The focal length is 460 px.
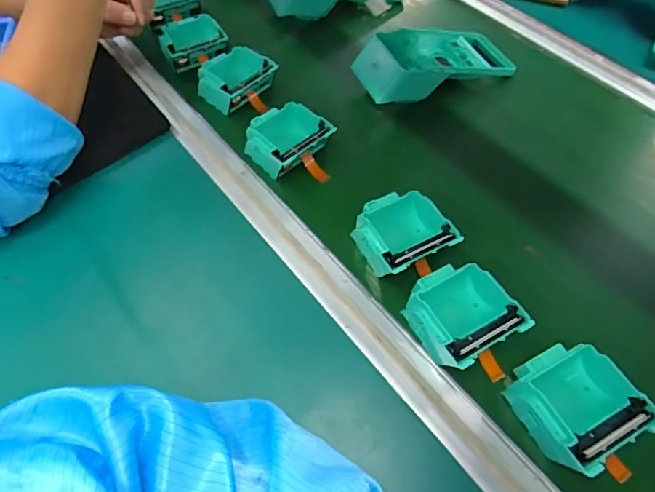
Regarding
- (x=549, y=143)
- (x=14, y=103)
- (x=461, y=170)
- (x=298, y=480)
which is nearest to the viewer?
(x=298, y=480)

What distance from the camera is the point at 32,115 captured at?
15.96 inches

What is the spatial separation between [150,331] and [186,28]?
1.299ft

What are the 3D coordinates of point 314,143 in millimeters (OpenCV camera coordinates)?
(-13, -104, 469)

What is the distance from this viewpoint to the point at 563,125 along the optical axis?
0.542 m

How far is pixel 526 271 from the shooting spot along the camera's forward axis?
0.415m

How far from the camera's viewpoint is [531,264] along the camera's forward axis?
41.9cm

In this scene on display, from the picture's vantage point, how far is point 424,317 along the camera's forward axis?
0.365m

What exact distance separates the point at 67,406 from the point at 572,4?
737mm

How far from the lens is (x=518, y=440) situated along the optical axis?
34.6 centimetres

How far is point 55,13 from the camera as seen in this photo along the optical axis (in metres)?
0.404

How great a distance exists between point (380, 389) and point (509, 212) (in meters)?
0.213

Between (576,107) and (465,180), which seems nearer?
(465,180)

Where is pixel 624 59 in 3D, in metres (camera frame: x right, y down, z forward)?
(0.378, -0.237, 0.583)

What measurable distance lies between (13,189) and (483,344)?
425 mm

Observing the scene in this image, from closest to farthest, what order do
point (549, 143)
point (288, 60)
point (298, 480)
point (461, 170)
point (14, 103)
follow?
point (298, 480)
point (14, 103)
point (461, 170)
point (549, 143)
point (288, 60)

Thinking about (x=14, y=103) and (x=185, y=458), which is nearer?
(x=185, y=458)

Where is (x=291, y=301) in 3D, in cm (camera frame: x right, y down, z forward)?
(-3.1, 4.9, 40.2)

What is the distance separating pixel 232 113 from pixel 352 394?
1.156 ft

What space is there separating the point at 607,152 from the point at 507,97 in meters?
0.129

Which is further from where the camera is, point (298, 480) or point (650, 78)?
point (650, 78)

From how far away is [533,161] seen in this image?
505 millimetres

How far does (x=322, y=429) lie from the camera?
339 millimetres
